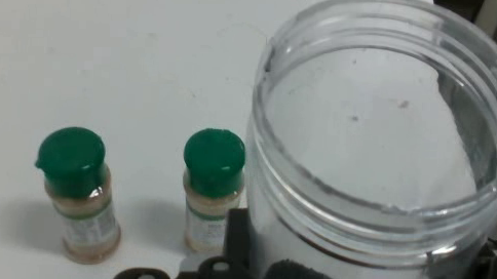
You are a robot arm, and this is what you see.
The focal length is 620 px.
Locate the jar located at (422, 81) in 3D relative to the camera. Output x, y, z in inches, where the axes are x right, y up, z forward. (1.9, 0.9, 6.7)
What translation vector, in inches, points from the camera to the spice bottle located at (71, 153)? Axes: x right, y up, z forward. (-3.7, 0.3, 13.6)
